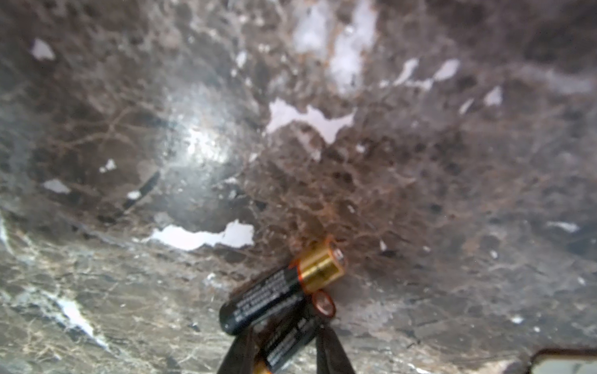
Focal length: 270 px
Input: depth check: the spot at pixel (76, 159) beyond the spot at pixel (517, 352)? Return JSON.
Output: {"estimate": false}
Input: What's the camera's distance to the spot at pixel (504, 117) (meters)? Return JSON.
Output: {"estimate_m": 0.062}
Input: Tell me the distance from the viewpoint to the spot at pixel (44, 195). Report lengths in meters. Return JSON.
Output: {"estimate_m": 0.073}
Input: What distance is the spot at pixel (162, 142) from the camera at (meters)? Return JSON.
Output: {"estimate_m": 0.065}
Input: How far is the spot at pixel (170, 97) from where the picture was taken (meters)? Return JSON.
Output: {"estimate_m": 0.060}
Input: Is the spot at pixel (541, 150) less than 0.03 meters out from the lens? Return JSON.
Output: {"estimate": false}
